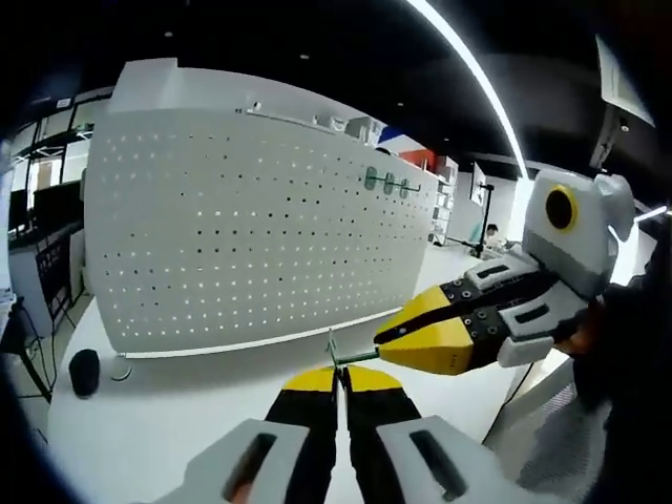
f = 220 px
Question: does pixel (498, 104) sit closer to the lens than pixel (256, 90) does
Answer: Yes.

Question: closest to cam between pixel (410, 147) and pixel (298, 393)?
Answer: Pixel (298, 393).

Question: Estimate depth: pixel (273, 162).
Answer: 0.282 metres.

